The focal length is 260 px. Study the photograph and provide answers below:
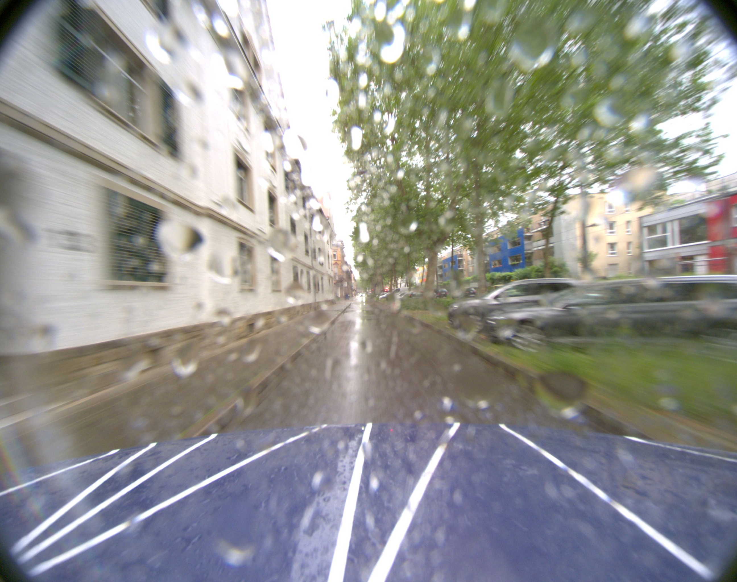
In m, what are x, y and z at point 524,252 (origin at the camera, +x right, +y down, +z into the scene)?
(24.68, -6.67, 41.35)

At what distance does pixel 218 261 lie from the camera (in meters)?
7.41

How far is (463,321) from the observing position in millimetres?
8295

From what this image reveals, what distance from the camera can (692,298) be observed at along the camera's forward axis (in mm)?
4340

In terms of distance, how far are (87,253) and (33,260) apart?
2.16ft

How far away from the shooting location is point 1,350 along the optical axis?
3.33m

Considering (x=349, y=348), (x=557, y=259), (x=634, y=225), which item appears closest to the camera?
(x=349, y=348)

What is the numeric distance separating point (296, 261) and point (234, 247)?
8.37 m

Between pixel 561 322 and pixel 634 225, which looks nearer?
pixel 561 322

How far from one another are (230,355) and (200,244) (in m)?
3.01

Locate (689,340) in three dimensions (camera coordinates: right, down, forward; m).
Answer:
(5.23, 0.76, 4.23)

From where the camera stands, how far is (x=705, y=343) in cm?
409

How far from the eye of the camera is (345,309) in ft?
81.4

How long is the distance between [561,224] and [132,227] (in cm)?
4166

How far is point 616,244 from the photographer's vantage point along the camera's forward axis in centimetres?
3394

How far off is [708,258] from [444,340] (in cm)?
2456

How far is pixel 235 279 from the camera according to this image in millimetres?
8276

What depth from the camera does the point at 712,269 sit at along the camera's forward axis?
66.1 ft

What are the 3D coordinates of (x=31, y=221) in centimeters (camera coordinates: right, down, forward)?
(-441, -95, 338)

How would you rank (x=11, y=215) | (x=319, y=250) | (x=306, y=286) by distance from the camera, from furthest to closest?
1. (x=319, y=250)
2. (x=306, y=286)
3. (x=11, y=215)

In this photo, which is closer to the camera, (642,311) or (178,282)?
(642,311)

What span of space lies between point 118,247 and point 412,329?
864 centimetres

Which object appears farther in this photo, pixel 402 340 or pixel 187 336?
pixel 402 340
